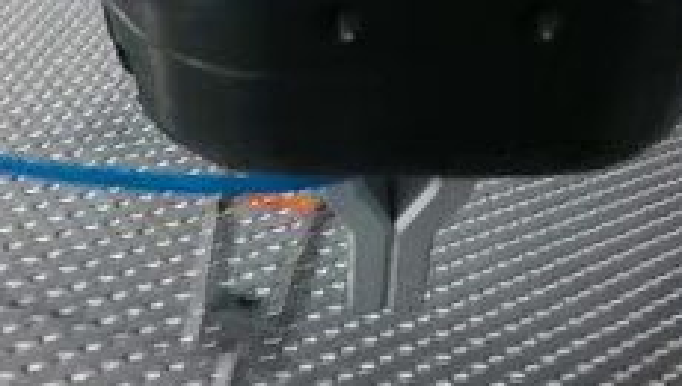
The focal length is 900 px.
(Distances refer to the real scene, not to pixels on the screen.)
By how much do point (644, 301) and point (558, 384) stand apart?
115 millimetres

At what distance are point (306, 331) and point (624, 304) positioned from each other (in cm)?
20.9

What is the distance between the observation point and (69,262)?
463 millimetres

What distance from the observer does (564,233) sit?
602mm

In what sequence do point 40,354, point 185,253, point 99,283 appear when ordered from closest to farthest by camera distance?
1. point 40,354
2. point 99,283
3. point 185,253

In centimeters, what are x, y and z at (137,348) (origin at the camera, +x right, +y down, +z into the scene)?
(-9.6, 7.4, 42.2)

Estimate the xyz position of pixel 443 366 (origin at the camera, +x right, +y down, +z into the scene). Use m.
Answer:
(0.053, 0.090, 0.463)

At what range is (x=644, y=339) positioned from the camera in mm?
524

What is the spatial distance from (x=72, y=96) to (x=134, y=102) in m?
0.041

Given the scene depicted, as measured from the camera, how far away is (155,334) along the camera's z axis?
1.425 feet

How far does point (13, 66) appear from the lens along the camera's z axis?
0.621 m

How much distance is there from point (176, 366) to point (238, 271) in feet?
0.270

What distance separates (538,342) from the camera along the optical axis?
0.498m

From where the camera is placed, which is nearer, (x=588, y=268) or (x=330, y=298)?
(x=330, y=298)

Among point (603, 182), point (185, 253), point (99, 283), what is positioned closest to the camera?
point (99, 283)

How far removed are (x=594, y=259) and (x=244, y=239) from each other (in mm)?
229

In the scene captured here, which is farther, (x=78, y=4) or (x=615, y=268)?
(x=78, y=4)

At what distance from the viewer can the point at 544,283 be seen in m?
0.548

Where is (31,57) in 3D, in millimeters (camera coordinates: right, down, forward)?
(-218, -95, 636)

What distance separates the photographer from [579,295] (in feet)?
1.792

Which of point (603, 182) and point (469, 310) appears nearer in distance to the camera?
point (469, 310)

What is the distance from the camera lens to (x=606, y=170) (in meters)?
0.691

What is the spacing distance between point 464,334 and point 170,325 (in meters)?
0.159
